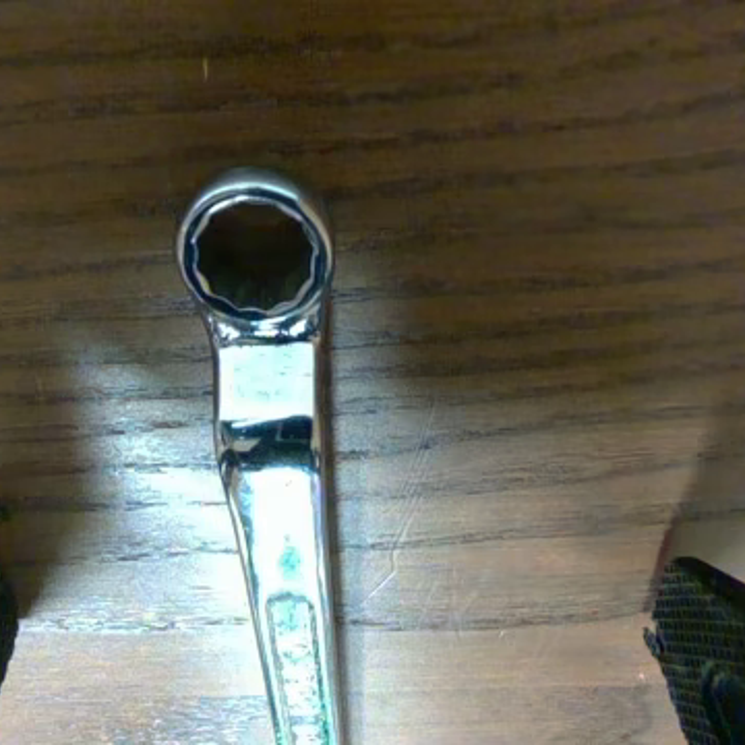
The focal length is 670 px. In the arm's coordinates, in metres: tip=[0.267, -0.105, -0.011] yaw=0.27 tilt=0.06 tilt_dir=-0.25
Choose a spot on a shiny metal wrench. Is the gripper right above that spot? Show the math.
Shiny metal wrench: at (276, 456)
Going straight down, the gripper lands at: (325, 616)
Gap right in the picture ~ -0.005 m
Gap up in the picture ~ 0.033 m
Picture right, in the arm's axes = (cos(yaw), sin(yaw)) = (cos(0.27), sin(0.27)) = (0.964, 0.267)
Picture up, in the arm's axes = (-sin(yaw), cos(yaw)) = (-0.267, 0.964)
Move = gap right * picture right + gap up * picture up = -0.005 * (0.964, 0.267) + 0.033 * (-0.267, 0.964) = (-0.014, 0.030) m
Target = tip + move = (0.267, -0.105) + (-0.014, 0.030) = (0.253, -0.075) m
Distance to move = sqrt((-0.014)**2 + 0.030**2) = 0.033 m
Lined up (within 0.02 m)? 0.033 >= 0.02, so no
